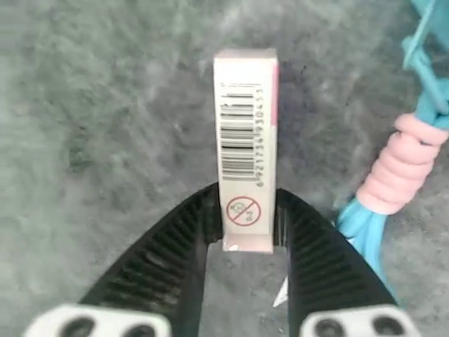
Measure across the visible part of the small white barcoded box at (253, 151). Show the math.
Actual size ~ 1.8 cm
Opposite edges: (217, 151), (277, 151)
Size in pixels = 277 - 217 = 60 px
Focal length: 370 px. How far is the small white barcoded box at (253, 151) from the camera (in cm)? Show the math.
Depth = focal length * actual size / size in pixels = 370 * 1.8 / 60 = 11.1 cm
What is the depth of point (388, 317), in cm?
7.4
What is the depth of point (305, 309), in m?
0.08
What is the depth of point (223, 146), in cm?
11.1
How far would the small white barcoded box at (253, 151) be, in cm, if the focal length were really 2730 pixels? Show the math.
Depth = focal length * actual size / size in pixels = 2730 * 1.8 / 60 = 81.9 cm
